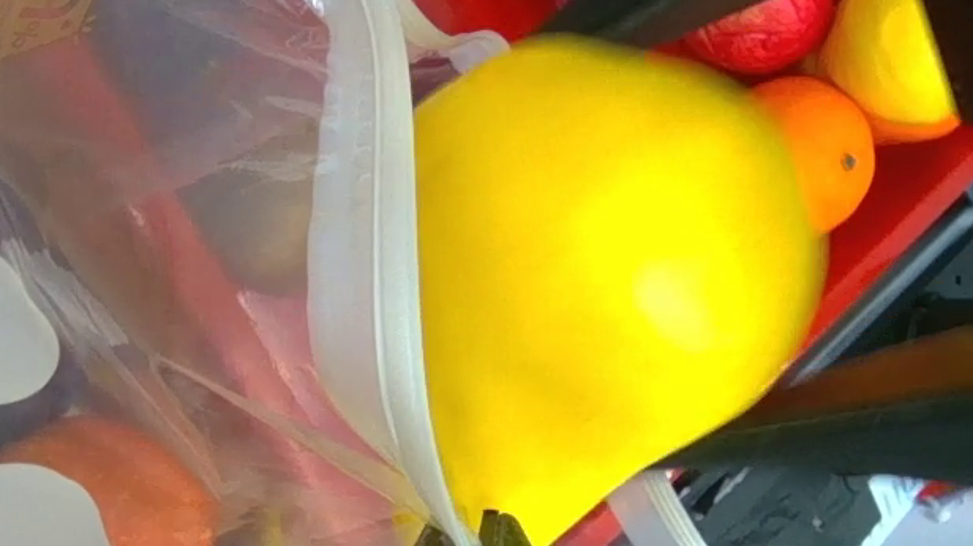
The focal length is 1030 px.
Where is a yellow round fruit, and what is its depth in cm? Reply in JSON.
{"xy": [618, 242], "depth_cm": 14.2}
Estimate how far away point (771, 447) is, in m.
0.17
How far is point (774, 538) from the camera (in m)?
0.54
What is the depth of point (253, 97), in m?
0.15
